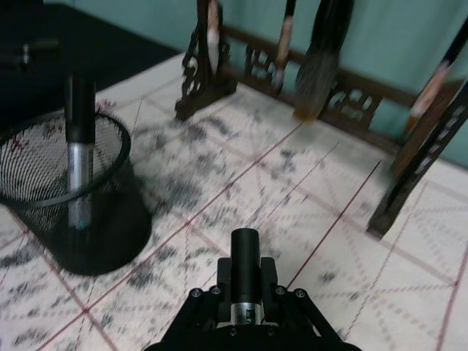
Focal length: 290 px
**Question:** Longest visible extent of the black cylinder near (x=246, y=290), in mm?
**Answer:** I'd put the black cylinder near (x=246, y=290) at 38 millimetres.

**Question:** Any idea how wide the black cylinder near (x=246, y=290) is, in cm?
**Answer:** Approximately 1.4 centimetres.

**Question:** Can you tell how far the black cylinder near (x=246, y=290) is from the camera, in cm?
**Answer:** 14.4 centimetres or so.

